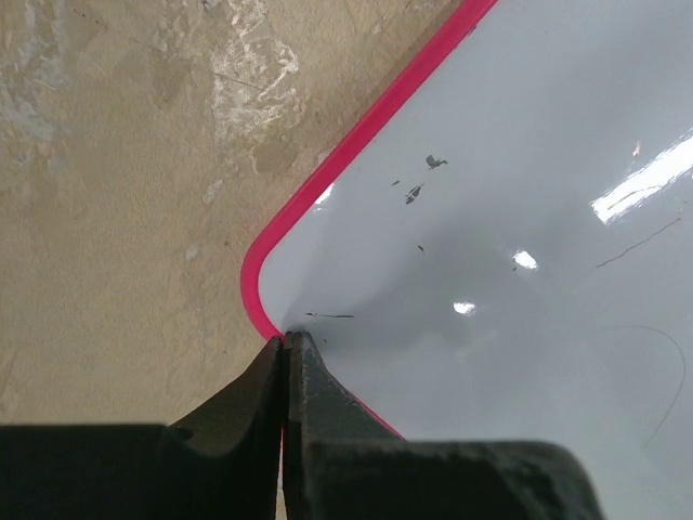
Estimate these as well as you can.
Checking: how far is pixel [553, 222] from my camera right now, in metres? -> 0.126
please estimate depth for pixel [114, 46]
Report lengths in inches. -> 5.0
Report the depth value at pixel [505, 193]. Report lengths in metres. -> 0.124
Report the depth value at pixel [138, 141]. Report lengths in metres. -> 0.137
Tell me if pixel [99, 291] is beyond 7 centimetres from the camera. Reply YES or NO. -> YES
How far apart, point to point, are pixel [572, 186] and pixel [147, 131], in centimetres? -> 11.9
